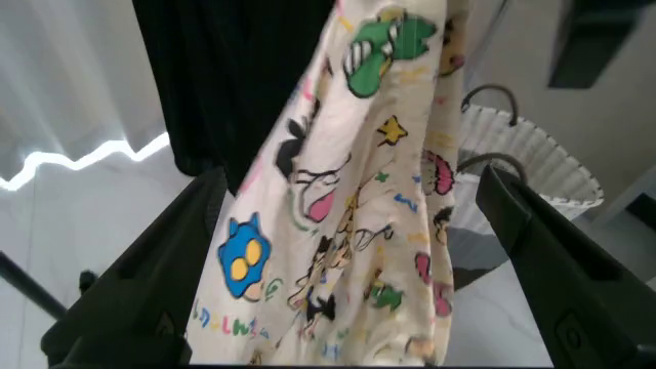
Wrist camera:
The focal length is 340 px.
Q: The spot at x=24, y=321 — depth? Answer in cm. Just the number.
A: 77.7
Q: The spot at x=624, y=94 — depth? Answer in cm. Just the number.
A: 110.1
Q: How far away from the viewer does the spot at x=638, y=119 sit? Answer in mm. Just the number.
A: 1088
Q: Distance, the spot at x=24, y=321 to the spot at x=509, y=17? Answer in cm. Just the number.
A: 189.4
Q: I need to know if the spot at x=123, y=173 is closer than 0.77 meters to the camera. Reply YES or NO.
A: NO
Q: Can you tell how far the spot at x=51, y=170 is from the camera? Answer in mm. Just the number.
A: 1065
